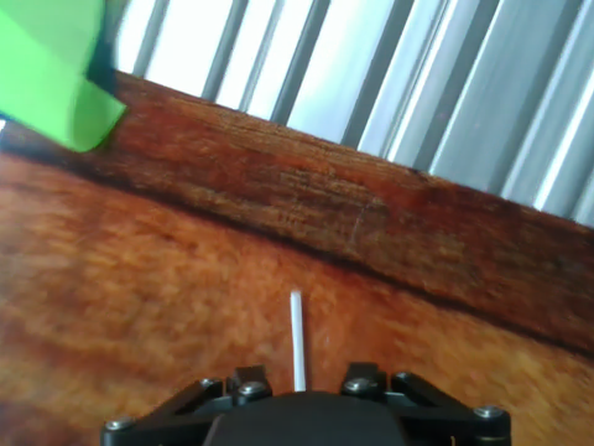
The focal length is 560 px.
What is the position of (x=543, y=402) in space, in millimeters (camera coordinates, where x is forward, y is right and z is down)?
(298, 132, 96)

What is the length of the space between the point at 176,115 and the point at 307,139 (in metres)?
0.07

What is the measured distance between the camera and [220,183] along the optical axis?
0.31 metres

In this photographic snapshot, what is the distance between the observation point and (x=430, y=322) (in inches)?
11.82

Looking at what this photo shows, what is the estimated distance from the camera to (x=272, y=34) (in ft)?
0.97

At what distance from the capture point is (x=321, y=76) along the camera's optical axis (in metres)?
0.29

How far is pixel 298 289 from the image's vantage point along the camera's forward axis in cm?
30.8

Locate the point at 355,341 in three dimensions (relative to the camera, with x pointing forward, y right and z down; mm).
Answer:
(307, 32, 65)

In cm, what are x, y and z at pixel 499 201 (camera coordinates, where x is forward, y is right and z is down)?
(28.9, 10.6, -1.1)

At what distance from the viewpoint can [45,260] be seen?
1.064ft

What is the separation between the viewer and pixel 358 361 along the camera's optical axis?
30.8cm

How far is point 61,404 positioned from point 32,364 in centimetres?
2.8

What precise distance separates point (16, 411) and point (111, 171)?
155mm

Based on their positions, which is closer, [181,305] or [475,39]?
[475,39]

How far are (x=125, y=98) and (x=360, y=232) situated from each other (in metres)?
0.15

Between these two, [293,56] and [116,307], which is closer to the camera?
[293,56]

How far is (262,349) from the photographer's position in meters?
0.31

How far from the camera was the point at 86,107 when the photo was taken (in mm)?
295

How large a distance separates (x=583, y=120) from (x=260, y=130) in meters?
0.17

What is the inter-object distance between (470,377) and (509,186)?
4.11 inches

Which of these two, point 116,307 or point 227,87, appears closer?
point 227,87
